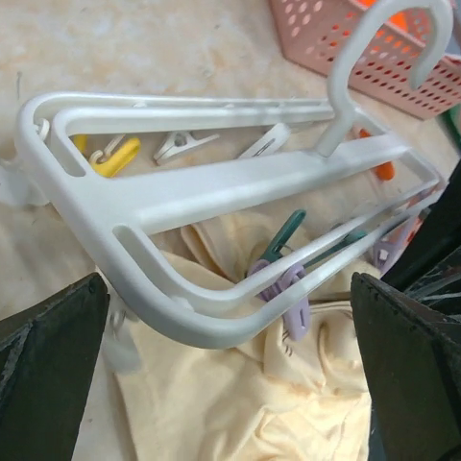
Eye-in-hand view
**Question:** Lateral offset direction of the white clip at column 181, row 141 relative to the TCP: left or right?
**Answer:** Left.

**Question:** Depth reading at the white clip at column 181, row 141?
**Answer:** 269mm.

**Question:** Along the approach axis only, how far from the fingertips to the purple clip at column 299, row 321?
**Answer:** 23mm.

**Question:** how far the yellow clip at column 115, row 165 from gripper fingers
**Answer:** 106mm.

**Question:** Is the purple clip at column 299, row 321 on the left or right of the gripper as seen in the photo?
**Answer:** Right.

